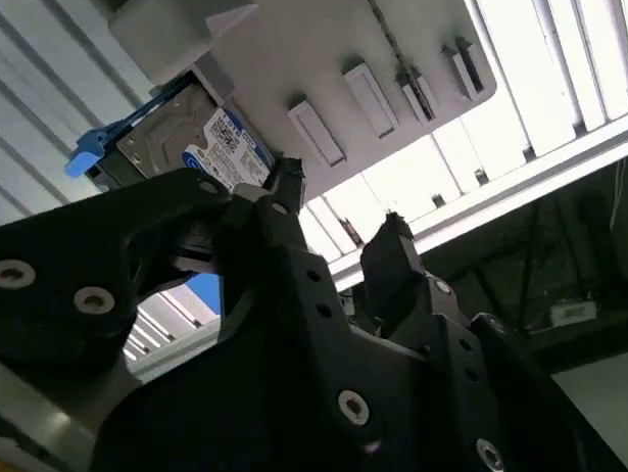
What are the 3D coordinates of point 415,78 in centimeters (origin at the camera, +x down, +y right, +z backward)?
(-10.6, 6.8, -26.9)

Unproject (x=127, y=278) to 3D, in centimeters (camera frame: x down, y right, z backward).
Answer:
(0.7, -3.2, -7.0)

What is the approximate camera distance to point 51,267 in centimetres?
6.4

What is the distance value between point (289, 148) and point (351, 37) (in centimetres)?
9.1

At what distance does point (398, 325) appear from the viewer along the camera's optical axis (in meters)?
0.12

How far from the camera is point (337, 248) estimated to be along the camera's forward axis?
38.1cm

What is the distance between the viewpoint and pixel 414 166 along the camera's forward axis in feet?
1.09

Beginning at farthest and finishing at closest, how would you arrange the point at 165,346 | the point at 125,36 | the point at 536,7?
the point at 165,346, the point at 536,7, the point at 125,36

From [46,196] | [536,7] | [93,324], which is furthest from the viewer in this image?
[46,196]

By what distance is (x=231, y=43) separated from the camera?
276mm

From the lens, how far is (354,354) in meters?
0.07

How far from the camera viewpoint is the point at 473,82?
272 mm

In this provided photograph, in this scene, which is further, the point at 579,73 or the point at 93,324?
the point at 579,73

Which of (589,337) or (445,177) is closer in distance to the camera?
(445,177)

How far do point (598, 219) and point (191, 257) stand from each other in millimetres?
1513

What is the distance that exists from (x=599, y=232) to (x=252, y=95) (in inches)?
55.65

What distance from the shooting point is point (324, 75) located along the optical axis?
0.29 meters

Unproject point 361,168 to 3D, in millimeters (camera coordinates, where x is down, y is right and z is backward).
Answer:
(-55, 39, -326)

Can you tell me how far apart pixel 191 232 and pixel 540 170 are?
321mm

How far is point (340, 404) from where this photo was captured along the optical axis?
6.2 cm

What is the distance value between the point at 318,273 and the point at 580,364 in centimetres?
199.2

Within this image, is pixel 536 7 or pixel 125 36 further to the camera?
pixel 536 7

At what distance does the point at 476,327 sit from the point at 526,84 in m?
0.25
